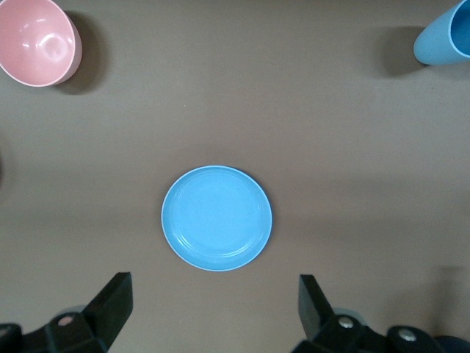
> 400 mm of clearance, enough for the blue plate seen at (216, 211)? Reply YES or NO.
YES
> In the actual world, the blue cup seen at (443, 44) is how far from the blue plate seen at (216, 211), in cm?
about 42.8 cm
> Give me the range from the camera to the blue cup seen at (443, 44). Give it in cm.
about 39.0 cm
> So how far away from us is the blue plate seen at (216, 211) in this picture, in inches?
about 20.6 in
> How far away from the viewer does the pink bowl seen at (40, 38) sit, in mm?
about 473 mm
